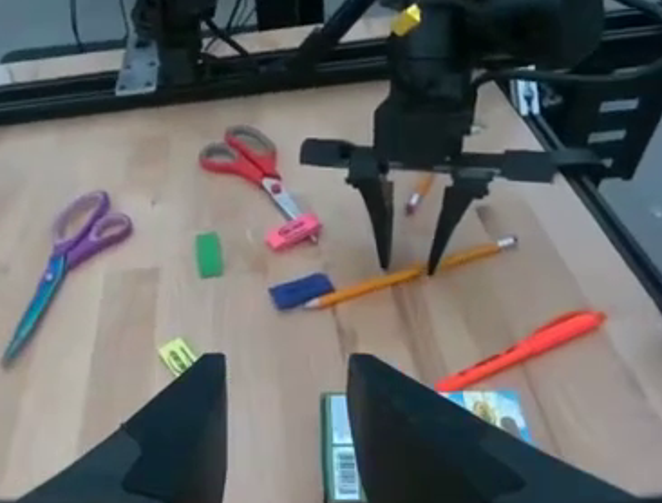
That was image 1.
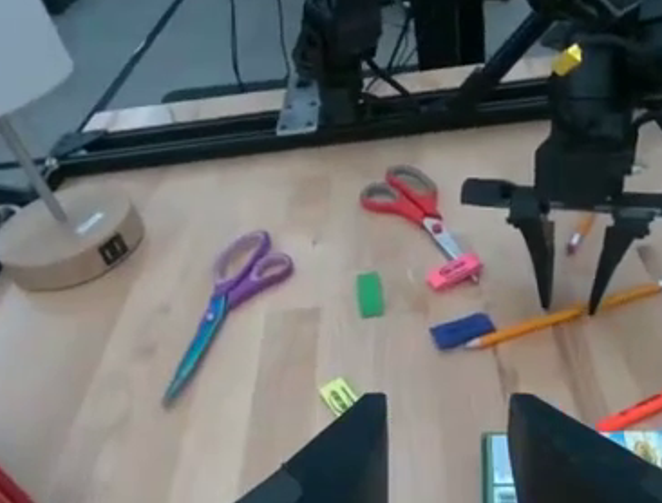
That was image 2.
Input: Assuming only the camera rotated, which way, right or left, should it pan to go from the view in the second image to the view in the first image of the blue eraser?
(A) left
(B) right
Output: B
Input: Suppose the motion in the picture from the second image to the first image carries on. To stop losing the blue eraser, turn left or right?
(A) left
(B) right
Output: A
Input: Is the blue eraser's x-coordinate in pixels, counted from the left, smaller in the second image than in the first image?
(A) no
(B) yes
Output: A
